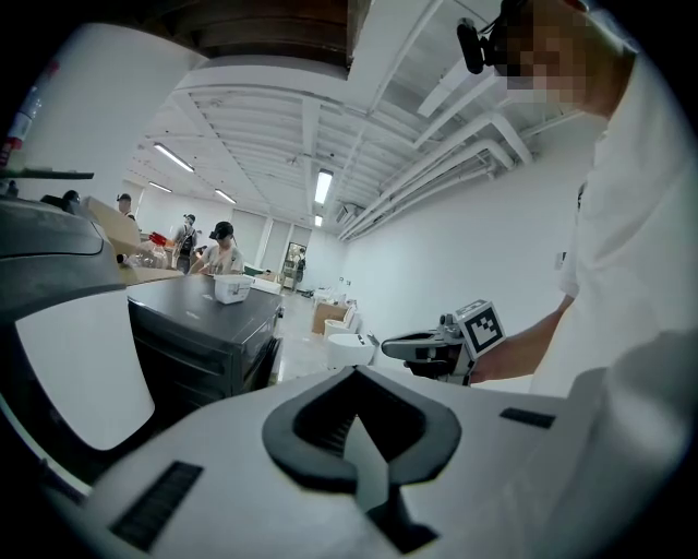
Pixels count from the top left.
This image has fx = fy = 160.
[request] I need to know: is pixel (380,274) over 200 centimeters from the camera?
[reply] yes
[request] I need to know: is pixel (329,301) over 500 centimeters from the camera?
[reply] no
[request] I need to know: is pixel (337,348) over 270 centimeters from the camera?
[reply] no
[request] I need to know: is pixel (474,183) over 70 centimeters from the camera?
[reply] yes
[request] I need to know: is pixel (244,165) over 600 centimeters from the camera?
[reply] no
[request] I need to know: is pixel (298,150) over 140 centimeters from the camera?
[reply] yes
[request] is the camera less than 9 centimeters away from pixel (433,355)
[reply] no
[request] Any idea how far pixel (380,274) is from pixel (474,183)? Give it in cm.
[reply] around 190 centimeters
